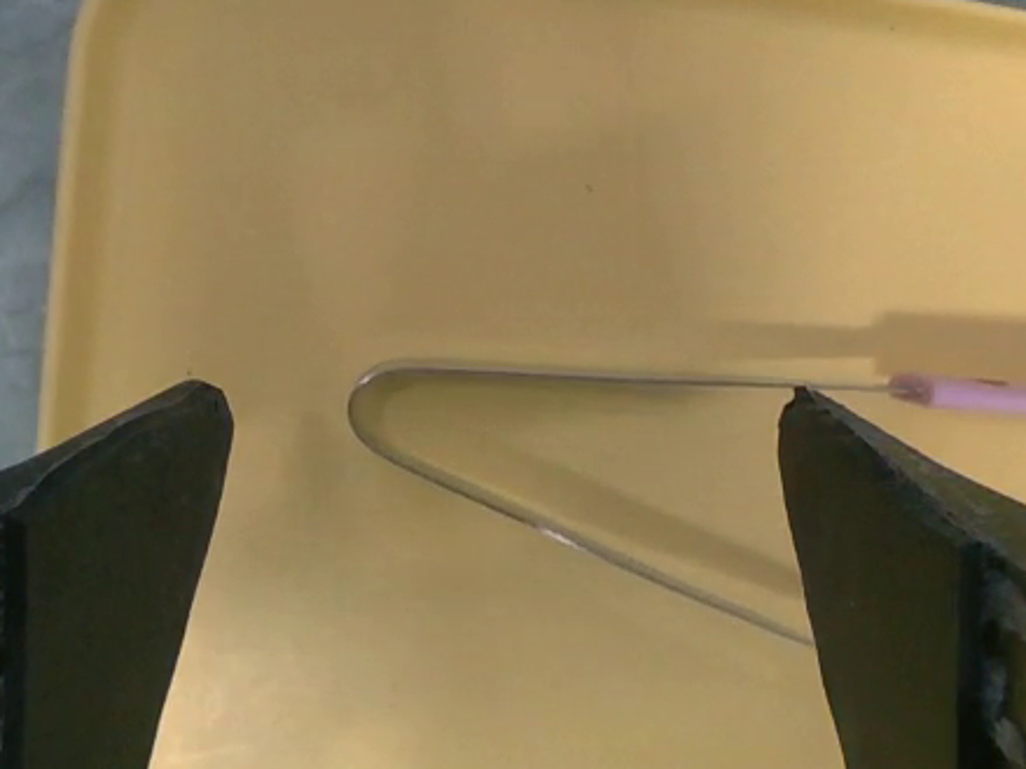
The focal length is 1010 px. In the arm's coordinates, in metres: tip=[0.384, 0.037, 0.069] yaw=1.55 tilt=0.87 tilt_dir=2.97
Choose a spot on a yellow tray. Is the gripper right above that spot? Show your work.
Yellow tray: at (470, 139)
Where the gripper would land: (463, 364)
Offset right in the picture ≈ 0.001 m
Offset up in the picture ≈ 0.044 m
Picture right, in the arm's axes = (cos(yaw), sin(yaw)) = (cos(1.55), sin(1.55)) = (0.021, 1.000)
Picture up, in the arm's axes = (-sin(yaw), cos(yaw)) = (-1.000, 0.021)
Move = offset right × picture right + offset up × picture up = 0.001 × (0.021, 1.000) + 0.044 × (-1.000, 0.021) = (-0.044, 0.002) m
New position = tip + move = (0.384, 0.037) + (-0.044, 0.002) = (0.340, 0.039) m
Distance to move = √((-0.044)² + 0.002²) = 0.044 m
Lined up (within 0.02 m)? 0.044 ≥ 0.02, so no
